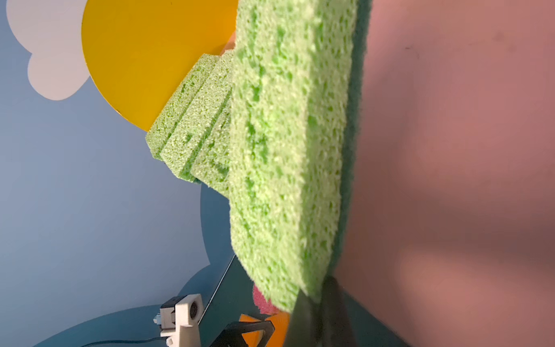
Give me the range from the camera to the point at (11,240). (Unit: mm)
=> 652
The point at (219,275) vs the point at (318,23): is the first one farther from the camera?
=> Yes
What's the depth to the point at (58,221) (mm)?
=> 679
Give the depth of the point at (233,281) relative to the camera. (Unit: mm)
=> 820
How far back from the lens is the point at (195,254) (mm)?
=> 869
